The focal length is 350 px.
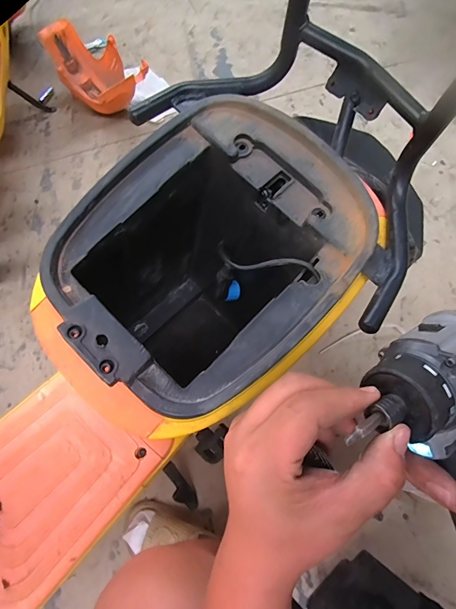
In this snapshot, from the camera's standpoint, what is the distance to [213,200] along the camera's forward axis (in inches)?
17.04

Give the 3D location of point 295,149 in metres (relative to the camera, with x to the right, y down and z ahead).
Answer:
(0.071, -0.163, 0.368)

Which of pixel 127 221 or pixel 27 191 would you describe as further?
pixel 27 191

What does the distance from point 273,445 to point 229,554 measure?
0.288ft

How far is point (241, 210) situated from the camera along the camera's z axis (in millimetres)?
407

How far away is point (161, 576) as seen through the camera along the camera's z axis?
0.304 metres

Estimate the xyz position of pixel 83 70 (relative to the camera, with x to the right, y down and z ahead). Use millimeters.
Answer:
(-585, -945, 1418)

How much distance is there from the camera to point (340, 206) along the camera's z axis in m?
0.353

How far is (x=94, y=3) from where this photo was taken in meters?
1.770

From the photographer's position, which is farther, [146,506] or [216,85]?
[146,506]

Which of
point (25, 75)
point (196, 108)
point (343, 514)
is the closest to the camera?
point (343, 514)

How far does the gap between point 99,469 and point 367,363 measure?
66.1cm

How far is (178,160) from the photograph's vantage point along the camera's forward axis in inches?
14.35

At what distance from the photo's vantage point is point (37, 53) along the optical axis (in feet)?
5.594

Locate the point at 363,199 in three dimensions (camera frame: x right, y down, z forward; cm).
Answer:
(13.3, -10.3, 34.4)

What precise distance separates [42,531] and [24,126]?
1.431m

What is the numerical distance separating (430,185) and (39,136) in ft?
4.726

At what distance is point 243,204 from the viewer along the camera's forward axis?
39.6cm

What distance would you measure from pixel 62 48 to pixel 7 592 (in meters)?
1.696

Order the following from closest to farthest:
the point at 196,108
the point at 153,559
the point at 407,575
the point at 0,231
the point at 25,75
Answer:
the point at 153,559
the point at 196,108
the point at 407,575
the point at 0,231
the point at 25,75

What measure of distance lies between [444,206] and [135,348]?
117.9cm

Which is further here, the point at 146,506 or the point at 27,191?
the point at 27,191

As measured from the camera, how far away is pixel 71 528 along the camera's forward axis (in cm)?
55.1
